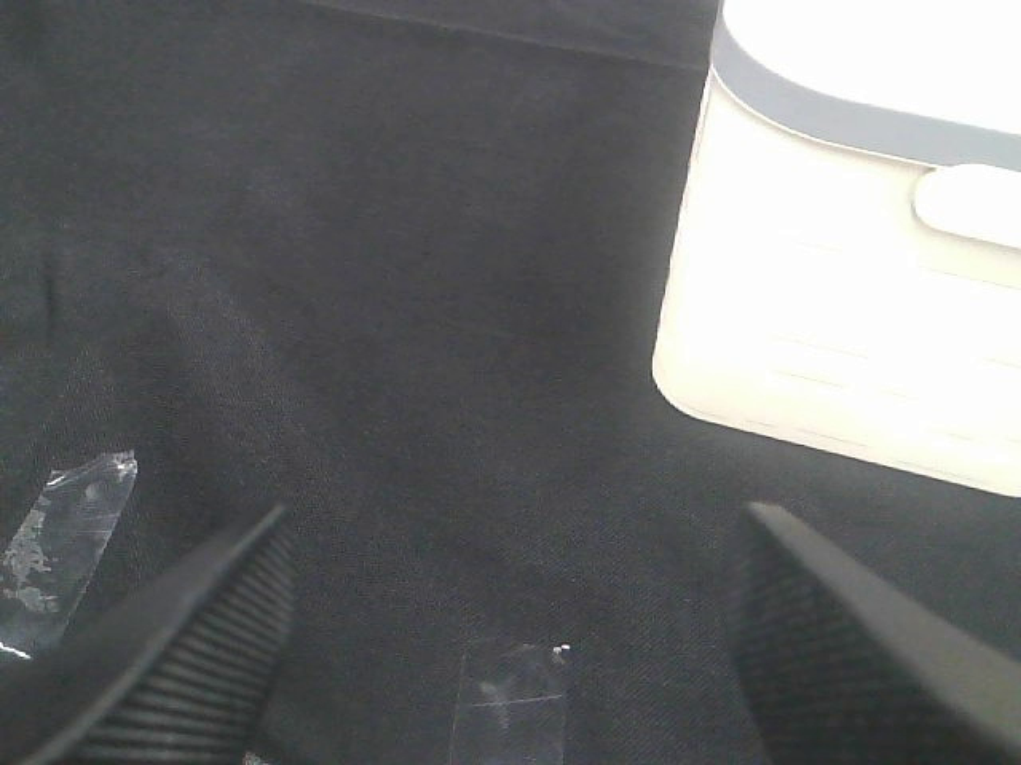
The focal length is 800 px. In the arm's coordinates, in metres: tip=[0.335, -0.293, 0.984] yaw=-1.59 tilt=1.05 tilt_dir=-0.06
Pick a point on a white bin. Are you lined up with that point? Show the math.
White bin: at (830, 319)
Where the gripper would land if lowered vertically: below the image
Error right in the image ≈ 0.148 m
Error up in the image ≈ 0.171 m
Image right, in the arm's axes = (cos(yaw), sin(yaw)) = (cos(-1.59), sin(-1.59)) = (-0.019, -1.000)
Image up, in the arm's axes = (-sin(yaw), cos(yaw)) = (1.000, -0.019)
Move = error right × image right + error up × image up = 0.148 × (-0.019, -1.000) + 0.171 × (1.000, -0.019) = (0.168, -0.151) m
New position = tip + move = (0.335, -0.293) + (0.168, -0.151) = (0.503, -0.444) m
Length of the move = √(0.168² + (-0.151)²) = 0.226 m
Lined up (within 0.02 m)? 0.226 ≥ 0.02, so no
